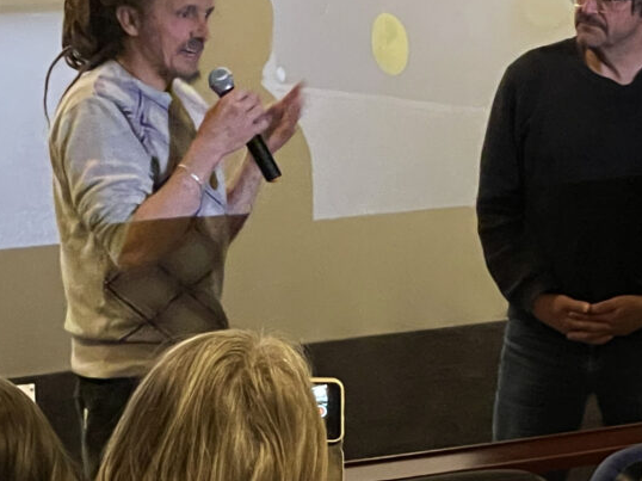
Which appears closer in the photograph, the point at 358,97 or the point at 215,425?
the point at 215,425

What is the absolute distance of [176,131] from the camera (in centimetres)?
373

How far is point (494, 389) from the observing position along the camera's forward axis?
14.1 feet

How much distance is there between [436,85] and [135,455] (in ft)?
7.08

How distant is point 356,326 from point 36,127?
0.95m

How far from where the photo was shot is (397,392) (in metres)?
4.12

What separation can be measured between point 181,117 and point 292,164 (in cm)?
32

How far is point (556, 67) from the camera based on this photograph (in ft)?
14.1

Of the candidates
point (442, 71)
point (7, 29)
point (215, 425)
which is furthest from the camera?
point (442, 71)

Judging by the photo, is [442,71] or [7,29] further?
[442,71]

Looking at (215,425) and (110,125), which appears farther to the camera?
(110,125)

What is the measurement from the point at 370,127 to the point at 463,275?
0.46 metres

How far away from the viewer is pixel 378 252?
407cm

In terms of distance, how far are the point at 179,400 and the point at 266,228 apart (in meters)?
1.78

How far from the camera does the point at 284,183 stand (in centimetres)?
392

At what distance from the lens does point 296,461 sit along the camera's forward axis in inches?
82.9

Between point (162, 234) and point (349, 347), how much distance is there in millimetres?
587

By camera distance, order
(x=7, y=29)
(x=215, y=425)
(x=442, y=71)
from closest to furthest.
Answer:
1. (x=215, y=425)
2. (x=7, y=29)
3. (x=442, y=71)

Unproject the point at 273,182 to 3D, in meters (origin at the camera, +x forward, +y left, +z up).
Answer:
(3.90, 0.11, 0.13)

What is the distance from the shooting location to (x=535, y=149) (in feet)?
14.0

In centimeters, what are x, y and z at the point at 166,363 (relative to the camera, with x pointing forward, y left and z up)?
(216, 19, -15)

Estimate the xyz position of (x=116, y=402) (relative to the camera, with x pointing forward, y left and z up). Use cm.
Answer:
(364, 43, -34)

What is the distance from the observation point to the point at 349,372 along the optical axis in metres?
4.04
